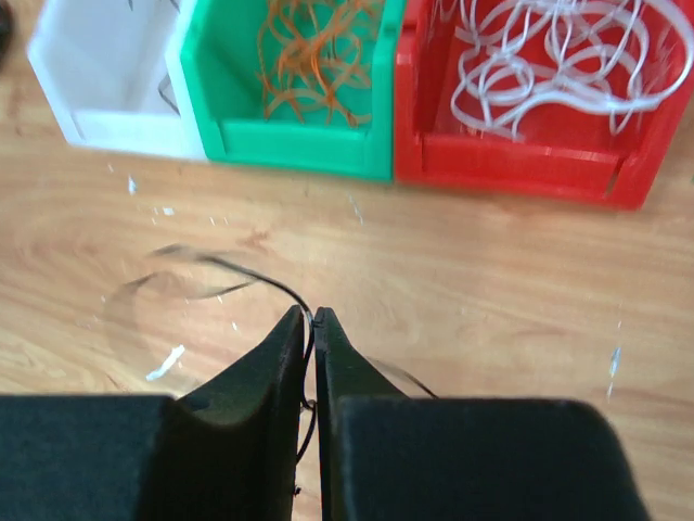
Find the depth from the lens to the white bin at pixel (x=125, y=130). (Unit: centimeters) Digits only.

30.3

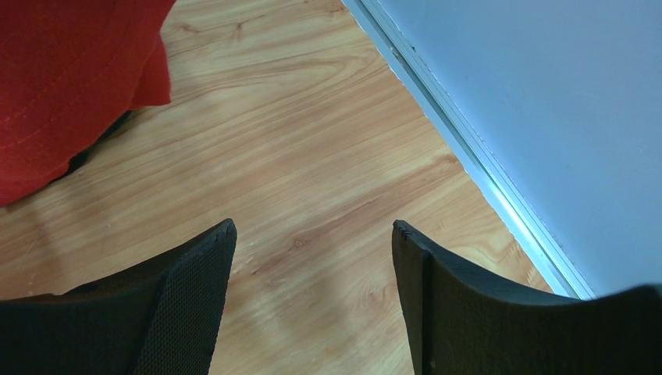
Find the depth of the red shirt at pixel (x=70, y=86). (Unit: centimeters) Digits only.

8.4

